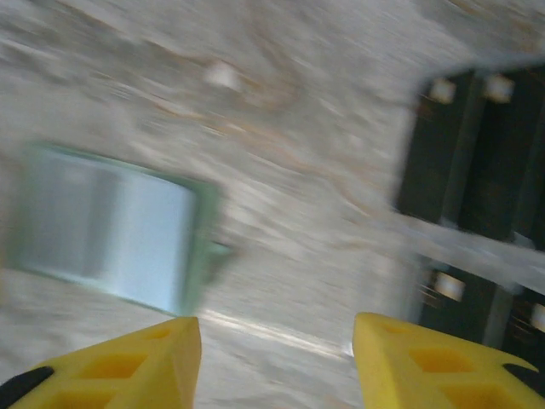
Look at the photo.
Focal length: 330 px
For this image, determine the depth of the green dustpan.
25.3cm
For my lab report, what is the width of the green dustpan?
10.2cm
